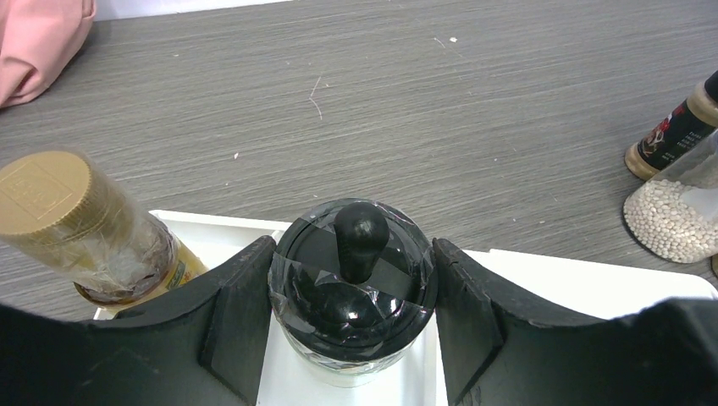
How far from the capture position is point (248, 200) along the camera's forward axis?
0.906ft

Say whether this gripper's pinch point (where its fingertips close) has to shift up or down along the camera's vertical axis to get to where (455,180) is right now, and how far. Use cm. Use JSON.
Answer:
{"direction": "up", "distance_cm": 3.8}

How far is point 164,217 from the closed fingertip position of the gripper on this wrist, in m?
0.140

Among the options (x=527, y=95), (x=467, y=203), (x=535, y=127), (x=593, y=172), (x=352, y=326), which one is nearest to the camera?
(x=352, y=326)

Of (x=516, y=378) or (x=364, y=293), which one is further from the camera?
(x=364, y=293)

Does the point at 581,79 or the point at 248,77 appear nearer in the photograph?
the point at 248,77

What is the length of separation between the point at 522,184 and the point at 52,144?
38.3 centimetres

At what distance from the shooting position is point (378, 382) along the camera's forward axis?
0.697 ft

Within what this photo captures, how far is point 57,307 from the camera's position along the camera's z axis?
22.9cm

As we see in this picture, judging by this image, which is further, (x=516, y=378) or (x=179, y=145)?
(x=179, y=145)

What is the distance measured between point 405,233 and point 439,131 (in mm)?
202

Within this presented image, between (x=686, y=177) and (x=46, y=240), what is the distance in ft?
1.085

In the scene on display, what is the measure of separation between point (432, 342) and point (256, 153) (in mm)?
196

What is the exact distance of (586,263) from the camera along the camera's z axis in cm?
21.9

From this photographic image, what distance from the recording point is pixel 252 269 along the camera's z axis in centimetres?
11.4

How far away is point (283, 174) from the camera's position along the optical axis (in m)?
0.290

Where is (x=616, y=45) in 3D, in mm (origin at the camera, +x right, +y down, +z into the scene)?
(287, -178, 402)

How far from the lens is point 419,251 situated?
0.459ft

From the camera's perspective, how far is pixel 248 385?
11.0cm

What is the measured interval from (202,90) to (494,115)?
269mm

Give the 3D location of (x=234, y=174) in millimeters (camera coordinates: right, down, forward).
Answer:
(-97, -24, 288)

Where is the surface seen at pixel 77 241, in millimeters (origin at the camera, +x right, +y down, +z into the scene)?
(-79, 10, 102)

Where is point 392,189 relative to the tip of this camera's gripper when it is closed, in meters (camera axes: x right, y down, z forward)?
(0.029, -0.031, 0.139)

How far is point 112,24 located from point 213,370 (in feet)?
1.424

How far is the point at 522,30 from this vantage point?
1.336 feet

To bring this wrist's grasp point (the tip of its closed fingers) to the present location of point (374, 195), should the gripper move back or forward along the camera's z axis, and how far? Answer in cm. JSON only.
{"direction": "forward", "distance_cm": 13.5}

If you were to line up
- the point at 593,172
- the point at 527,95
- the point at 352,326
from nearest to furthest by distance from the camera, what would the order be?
the point at 352,326
the point at 593,172
the point at 527,95
